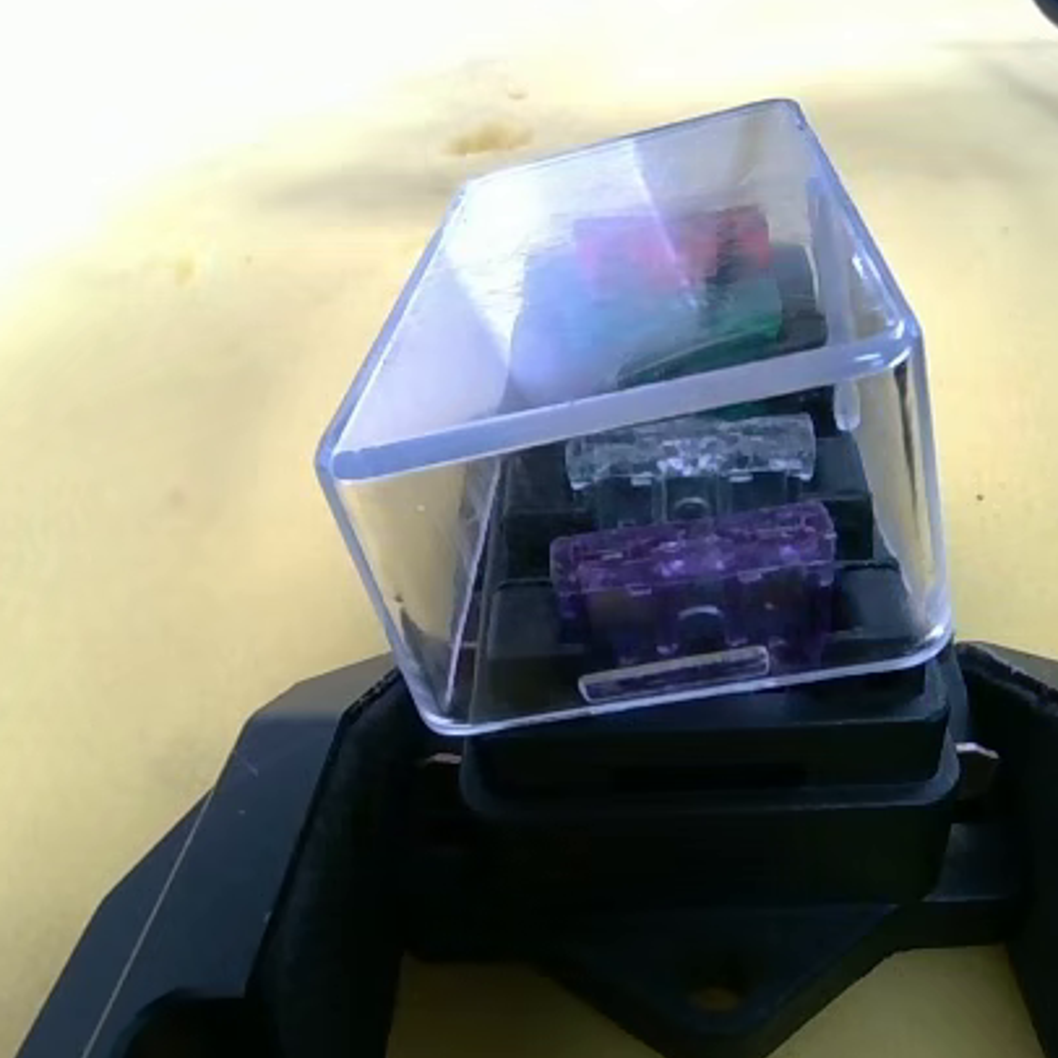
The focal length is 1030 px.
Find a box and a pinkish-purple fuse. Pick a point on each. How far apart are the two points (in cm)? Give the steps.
Box: pixel (629, 478), depth ≈ 8.0 cm
Pinkish-purple fuse: pixel (699, 600), depth ≈ 7.4 cm
Offset across the image ≈ 1.1 cm
Depth offset = 8.0 - 7.4 = 0.6 cm
Straight-line distance = √(offset across the image² + depth offset²) = √(1.1² + 0.6²) = 1.3 cm
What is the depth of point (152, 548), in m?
0.135
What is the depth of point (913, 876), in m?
0.077
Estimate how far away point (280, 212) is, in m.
0.217
